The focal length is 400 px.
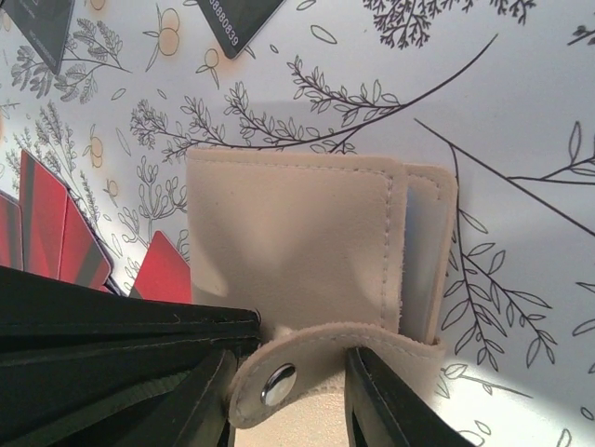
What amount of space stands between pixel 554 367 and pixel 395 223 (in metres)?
0.047

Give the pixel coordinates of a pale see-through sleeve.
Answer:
(423, 251)

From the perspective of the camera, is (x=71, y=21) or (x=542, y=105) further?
(x=71, y=21)

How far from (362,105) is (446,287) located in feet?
0.162

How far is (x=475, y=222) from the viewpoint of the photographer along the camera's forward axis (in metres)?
0.091

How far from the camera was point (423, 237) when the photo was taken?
9.4 centimetres

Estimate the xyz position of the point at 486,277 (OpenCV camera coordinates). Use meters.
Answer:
(0.043, 0.012, 0.091)

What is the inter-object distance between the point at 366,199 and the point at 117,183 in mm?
126

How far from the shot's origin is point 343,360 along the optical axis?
0.094 m

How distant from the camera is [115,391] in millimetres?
80

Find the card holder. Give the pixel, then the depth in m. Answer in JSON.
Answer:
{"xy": [292, 242], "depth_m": 0.100}

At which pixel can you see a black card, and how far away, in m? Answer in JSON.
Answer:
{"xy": [241, 19], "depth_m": 0.118}

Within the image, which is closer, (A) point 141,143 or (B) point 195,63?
(B) point 195,63

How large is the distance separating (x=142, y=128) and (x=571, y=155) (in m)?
0.139

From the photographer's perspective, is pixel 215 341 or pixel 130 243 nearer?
pixel 215 341

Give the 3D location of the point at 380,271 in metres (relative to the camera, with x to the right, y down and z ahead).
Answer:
(0.018, 0.011, 0.089)

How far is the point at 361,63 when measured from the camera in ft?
0.326

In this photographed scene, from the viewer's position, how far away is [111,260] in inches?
7.32

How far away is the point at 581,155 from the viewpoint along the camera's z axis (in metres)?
0.078

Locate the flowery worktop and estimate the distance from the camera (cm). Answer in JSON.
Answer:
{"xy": [543, 140], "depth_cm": 8.1}

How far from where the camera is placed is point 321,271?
0.320 ft
